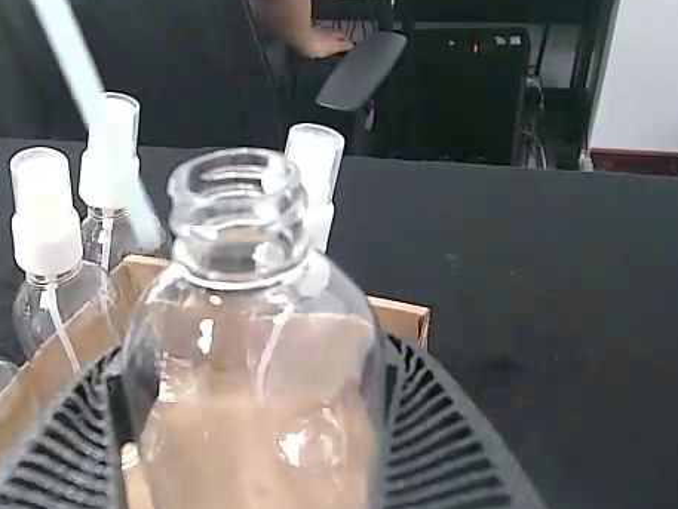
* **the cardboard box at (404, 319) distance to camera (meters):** 0.286
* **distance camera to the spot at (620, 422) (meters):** 0.292
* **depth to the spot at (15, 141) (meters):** 0.530
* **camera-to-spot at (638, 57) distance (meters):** 1.678
